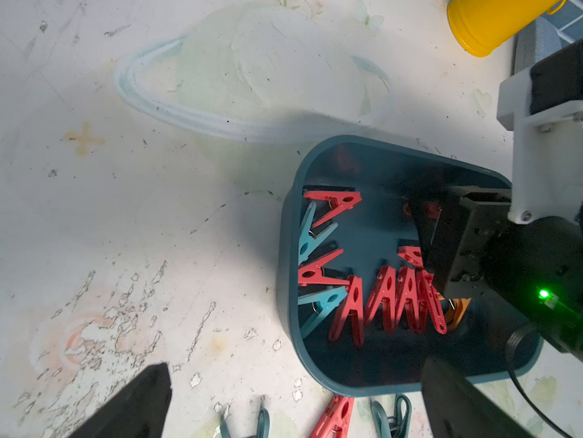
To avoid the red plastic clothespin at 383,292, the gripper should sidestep left.
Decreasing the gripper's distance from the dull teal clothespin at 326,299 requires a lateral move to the right.
